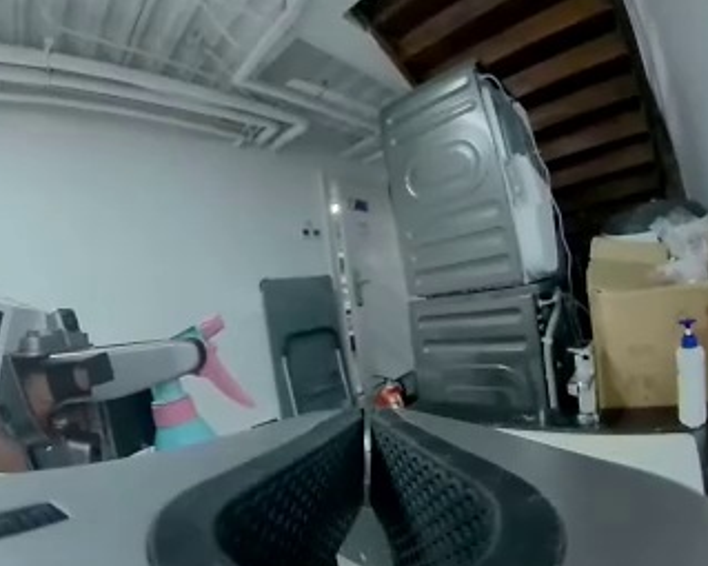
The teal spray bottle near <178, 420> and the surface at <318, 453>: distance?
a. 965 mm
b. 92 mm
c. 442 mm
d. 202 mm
d

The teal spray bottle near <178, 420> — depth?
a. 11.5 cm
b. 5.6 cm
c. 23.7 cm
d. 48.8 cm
c

